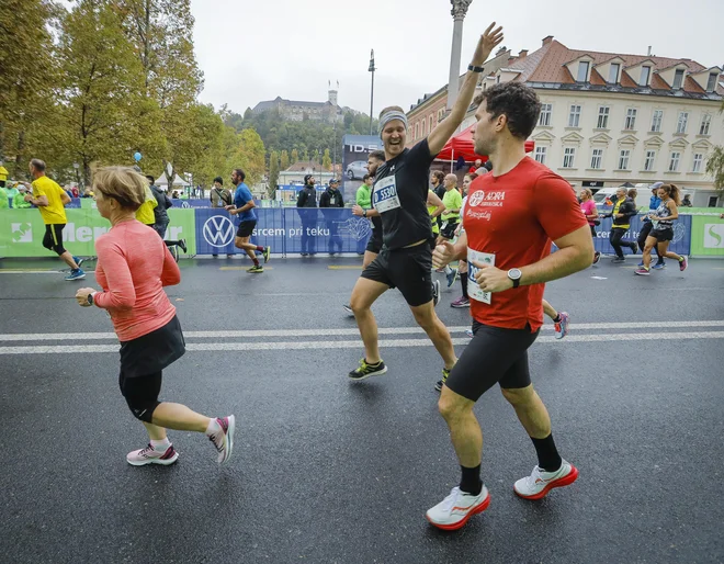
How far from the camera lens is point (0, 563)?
183cm

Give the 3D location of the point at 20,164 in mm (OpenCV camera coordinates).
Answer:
(-18294, -6313, 23391)

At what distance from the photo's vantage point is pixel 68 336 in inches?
185

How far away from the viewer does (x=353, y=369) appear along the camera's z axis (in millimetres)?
3977

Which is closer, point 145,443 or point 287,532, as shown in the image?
point 287,532

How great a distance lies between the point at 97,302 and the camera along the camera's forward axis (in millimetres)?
2049

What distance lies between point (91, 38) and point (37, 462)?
17.5 m

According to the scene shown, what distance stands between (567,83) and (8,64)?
133 ft

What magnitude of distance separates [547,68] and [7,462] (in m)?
46.0

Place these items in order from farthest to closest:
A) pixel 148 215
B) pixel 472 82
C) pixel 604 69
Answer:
pixel 604 69
pixel 148 215
pixel 472 82

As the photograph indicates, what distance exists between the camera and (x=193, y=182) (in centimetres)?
4744

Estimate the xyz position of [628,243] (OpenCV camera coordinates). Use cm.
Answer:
(663, -97, 1089)

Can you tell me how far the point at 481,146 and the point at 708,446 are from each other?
2.43 meters

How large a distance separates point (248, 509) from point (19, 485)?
1.26 meters

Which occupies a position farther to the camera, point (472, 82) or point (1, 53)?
point (1, 53)

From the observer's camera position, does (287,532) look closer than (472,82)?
Yes

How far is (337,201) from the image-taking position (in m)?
12.8

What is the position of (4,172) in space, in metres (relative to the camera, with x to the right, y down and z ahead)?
(-9.66, -2.95, 11.82)

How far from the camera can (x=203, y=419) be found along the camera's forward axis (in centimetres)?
243

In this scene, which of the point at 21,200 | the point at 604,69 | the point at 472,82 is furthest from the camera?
the point at 604,69

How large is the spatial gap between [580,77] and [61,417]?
46303 millimetres

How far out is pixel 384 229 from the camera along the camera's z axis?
11.3 feet

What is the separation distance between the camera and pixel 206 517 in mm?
2121
